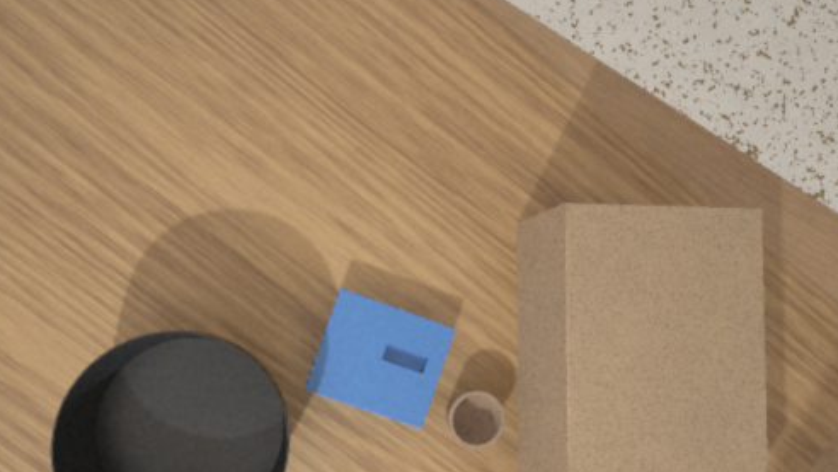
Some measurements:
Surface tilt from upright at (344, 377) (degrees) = 90 degrees
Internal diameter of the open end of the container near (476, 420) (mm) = 30 millimeters
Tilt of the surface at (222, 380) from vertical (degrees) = 90 degrees
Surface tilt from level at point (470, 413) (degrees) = 0 degrees
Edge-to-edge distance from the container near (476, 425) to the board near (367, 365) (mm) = 12 millimeters
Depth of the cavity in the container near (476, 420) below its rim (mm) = 16 millimeters
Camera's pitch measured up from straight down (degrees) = 12 degrees
